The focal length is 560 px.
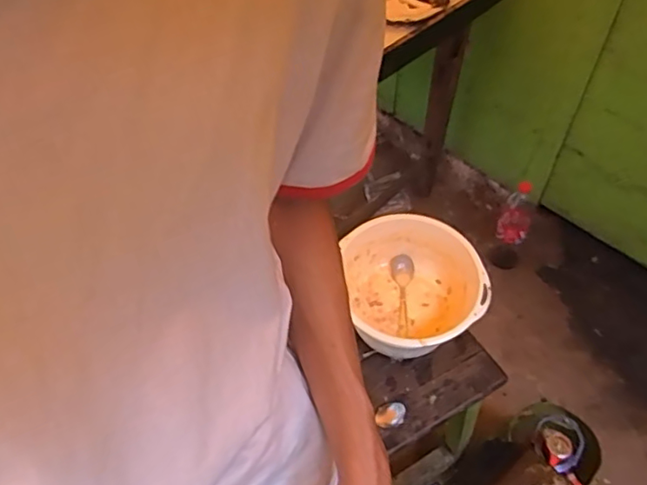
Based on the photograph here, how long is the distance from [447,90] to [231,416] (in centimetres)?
132.6

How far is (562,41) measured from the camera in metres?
1.313

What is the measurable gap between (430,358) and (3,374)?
0.863 metres

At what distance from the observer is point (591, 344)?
152.9cm

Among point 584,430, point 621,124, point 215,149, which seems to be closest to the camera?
point 215,149

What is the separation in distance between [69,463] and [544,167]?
1.521 meters

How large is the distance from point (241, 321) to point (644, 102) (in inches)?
52.51

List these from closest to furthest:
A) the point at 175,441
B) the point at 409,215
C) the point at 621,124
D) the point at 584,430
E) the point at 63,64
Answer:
the point at 63,64
the point at 175,441
the point at 409,215
the point at 584,430
the point at 621,124

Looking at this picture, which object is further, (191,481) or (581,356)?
(581,356)

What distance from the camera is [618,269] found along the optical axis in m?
1.577

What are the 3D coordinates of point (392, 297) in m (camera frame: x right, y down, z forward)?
(0.123, 0.098, 1.001)

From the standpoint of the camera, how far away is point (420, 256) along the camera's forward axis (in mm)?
1034

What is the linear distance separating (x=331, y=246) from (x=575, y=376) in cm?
128.5

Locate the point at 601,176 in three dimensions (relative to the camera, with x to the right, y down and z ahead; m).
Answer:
(0.745, -0.176, 1.509)

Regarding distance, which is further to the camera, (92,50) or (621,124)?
(621,124)

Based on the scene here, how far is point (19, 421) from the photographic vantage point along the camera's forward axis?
0.781ft

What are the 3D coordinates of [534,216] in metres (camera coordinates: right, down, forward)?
(0.626, -0.076, 1.670)

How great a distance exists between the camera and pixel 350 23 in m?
0.289

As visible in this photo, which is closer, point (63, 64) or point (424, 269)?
point (63, 64)

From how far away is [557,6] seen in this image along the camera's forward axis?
127.1 centimetres

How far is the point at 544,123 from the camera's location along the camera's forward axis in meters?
1.496

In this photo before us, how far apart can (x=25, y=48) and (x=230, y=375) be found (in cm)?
23.2

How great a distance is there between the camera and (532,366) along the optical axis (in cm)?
150.3
